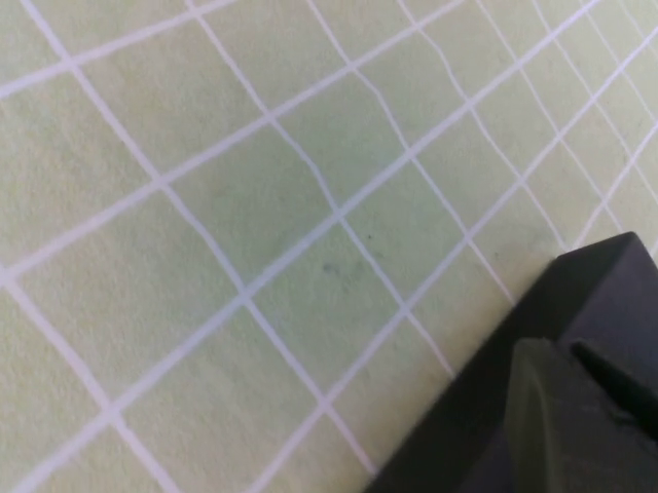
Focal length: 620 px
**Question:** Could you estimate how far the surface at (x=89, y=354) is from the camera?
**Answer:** About 14.6 cm.

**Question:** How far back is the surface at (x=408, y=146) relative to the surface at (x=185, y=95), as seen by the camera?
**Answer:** About 4.7 cm.

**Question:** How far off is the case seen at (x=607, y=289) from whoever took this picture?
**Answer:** About 21.3 cm.

